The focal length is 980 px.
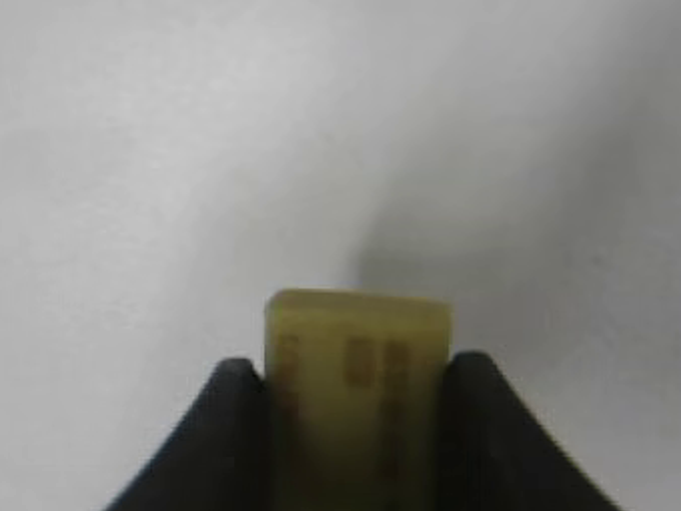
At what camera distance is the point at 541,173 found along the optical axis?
0.464 feet

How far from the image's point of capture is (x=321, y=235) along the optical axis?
14.8cm

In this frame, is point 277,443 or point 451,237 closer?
point 277,443

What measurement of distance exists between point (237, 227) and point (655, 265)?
0.063 meters

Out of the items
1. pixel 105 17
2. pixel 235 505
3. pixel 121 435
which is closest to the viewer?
pixel 235 505

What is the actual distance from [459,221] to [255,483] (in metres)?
0.058

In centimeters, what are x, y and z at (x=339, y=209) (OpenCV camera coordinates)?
(0.0, -0.7, 14.7)

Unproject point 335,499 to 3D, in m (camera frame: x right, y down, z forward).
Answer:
(-0.001, 0.027, 0.108)

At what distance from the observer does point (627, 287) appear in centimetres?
14.6

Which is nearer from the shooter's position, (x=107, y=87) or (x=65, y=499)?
(x=107, y=87)

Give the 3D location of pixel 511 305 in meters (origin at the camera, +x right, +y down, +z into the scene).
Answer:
(0.026, 0.008, 0.149)

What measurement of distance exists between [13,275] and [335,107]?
0.190ft

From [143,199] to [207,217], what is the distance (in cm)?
1.0

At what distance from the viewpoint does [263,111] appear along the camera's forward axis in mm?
143

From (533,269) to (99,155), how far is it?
0.221ft

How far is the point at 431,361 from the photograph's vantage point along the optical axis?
0.344ft

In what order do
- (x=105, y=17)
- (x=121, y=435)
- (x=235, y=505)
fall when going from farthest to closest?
(x=121, y=435) → (x=105, y=17) → (x=235, y=505)

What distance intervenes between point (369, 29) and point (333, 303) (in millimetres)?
46

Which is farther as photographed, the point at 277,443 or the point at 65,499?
the point at 65,499

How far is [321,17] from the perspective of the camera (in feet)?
0.449

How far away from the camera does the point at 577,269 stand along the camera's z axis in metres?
0.146

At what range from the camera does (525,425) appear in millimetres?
99

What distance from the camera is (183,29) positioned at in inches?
5.49
